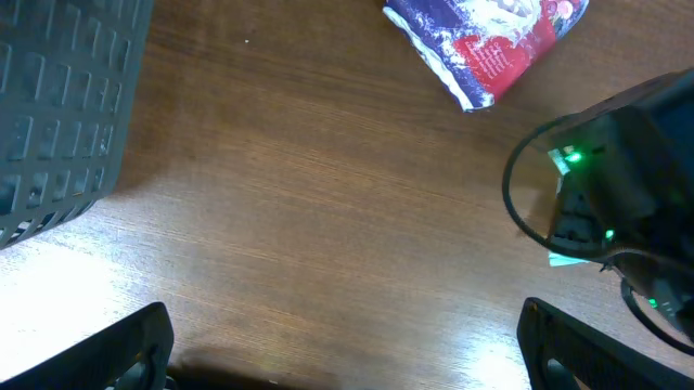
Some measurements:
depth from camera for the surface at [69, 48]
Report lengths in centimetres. The surface at [69, 48] sits about 23.6 cm away.
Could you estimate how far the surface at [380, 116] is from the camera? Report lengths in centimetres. It's 35.2 cm away.
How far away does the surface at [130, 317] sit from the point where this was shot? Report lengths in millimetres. Roughly 80 mm from the viewpoint.
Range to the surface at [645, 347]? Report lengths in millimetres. About 385 mm from the camera.
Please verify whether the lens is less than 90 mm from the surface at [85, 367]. yes
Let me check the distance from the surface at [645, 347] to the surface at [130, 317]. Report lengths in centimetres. Around 50.5 cm, point to point.
